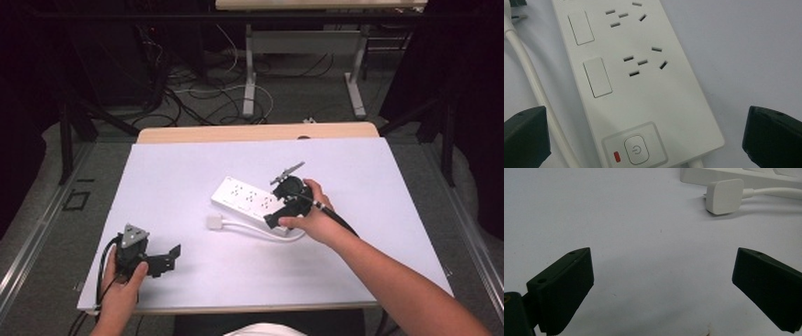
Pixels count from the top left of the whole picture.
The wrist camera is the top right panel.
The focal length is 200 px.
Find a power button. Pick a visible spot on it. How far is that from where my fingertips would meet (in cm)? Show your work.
Where the fingertips would meet: at (642, 111), depth ~ 11.2 cm
Power button: at (636, 151), depth ~ 13.0 cm
Forward = object depth - fingertip depth = 13.0 - 11.2 = 1.8 cm
Right of the fingertips ~ -0.2 cm
Down from the fingertips ~ 2.7 cm
Distance = sqrt(forward**2 + right**2 + down**2) = sqrt(1.8**2 + (-0.2)**2 + 2.7**2) = 3.3 cm
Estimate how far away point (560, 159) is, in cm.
15.3
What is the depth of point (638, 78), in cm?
14.5
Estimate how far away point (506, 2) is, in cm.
15.3
